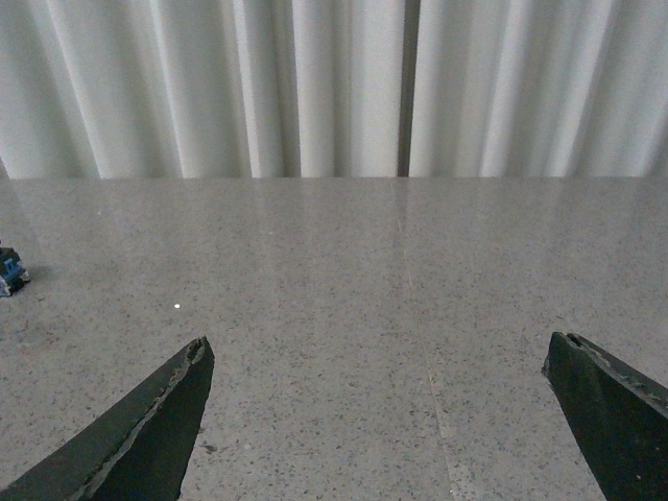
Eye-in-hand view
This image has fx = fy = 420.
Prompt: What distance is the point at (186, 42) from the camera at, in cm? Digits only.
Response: 60.6

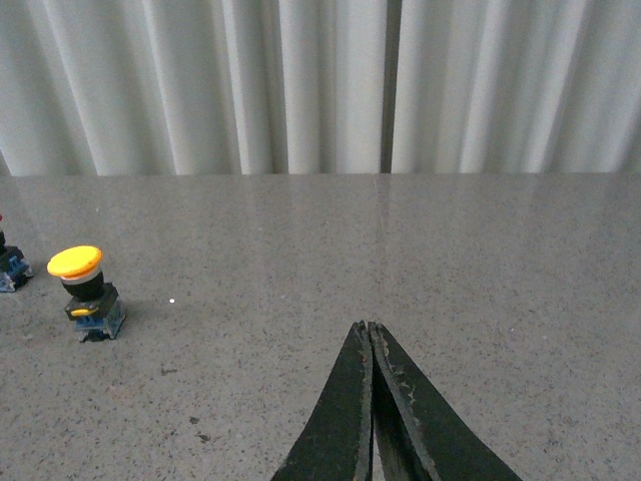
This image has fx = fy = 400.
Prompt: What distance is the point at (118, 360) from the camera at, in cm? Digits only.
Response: 32.6

